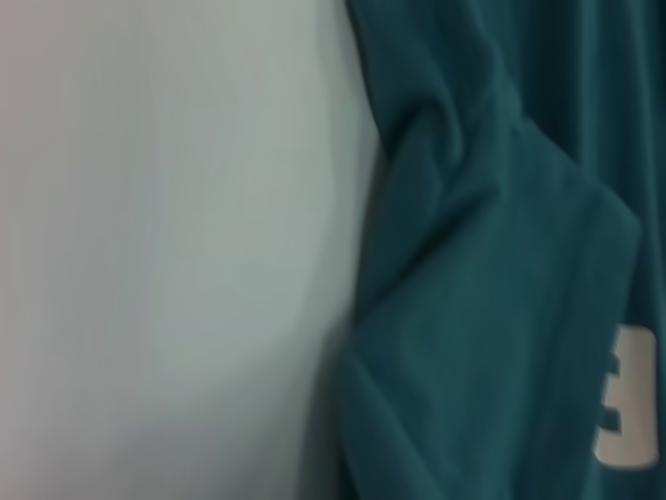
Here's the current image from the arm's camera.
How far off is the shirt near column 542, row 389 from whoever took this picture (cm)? I'd estimate 29.4 centimetres.
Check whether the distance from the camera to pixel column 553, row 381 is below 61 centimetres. yep
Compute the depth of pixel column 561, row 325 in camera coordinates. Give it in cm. Its depth is about 30.2 centimetres.
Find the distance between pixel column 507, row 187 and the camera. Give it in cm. It's 28.3 centimetres away.
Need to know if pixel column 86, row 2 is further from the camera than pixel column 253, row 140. nope
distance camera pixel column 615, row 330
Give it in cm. 30.8 centimetres or so.
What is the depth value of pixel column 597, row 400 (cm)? Roughly 29.8 centimetres from the viewpoint.
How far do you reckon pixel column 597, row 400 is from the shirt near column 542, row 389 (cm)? 1.9 centimetres or so.
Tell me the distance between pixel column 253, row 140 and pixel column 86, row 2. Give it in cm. They're about 5.0 centimetres apart.
